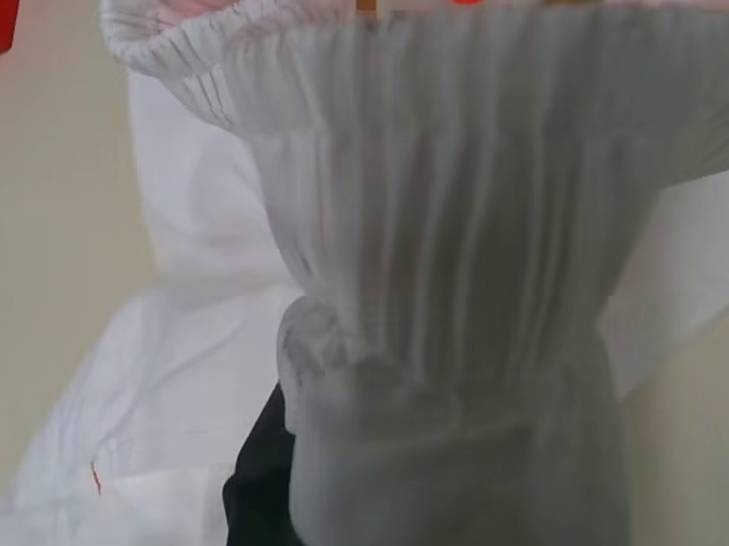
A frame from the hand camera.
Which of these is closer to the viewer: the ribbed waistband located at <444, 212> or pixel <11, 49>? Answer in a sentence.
Of the ribbed waistband located at <444, 212> and pixel <11, 49>, the camera is closer to the ribbed waistband located at <444, 212>.
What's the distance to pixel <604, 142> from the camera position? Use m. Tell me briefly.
Pixel <604, 142> is at a depth of 0.080 m.
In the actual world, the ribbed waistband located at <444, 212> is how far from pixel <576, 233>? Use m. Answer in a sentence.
The distance separating the ribbed waistband located at <444, 212> and pixel <576, 233> is roughly 0.019 m.
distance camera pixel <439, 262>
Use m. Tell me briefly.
Looking through the camera, pixel <439, 262> is about 0.077 m away.
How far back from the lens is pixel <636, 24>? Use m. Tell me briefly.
The camera sees pixel <636, 24> at a depth of 0.075 m.
